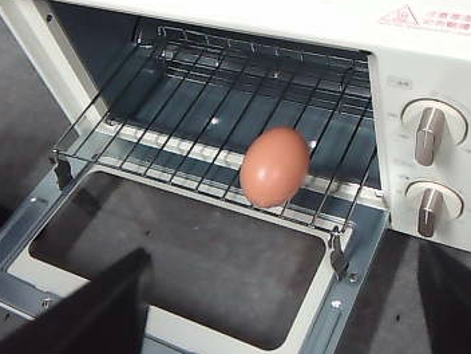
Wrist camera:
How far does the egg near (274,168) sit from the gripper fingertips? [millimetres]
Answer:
282 millimetres.
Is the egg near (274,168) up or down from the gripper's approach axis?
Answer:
Down.
